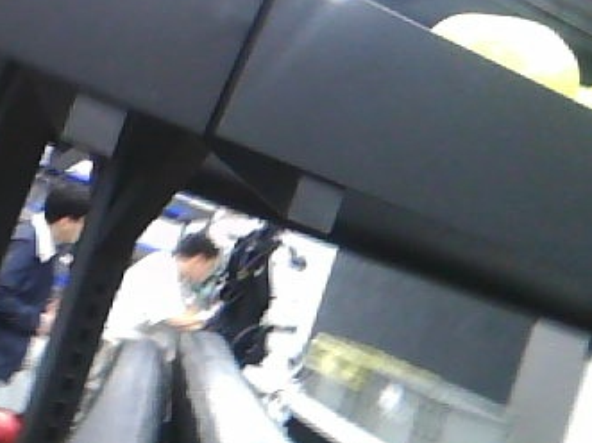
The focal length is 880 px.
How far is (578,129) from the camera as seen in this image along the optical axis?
0.53 m

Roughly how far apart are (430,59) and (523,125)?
0.07m

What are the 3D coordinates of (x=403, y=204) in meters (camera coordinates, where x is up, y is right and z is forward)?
(0.009, 0.057, 0.495)

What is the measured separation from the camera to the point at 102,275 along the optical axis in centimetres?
83.0

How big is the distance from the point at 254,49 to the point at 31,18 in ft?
0.35

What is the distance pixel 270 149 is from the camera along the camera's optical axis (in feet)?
1.46

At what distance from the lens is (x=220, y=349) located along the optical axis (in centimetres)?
12.6

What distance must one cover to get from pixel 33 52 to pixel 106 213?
1.231ft

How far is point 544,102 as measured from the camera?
1.701ft

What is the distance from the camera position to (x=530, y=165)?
1.700ft

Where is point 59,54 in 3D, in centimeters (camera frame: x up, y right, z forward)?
(7.0, -9.9, 36.1)

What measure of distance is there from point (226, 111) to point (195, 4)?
1.99 inches

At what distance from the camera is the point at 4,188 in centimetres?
74.8

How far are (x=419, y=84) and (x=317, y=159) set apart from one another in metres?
0.07

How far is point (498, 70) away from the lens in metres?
0.50

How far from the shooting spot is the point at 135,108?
387mm

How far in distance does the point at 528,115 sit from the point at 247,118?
0.18 meters

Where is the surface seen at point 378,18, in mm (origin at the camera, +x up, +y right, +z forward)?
(109, 44, 482)
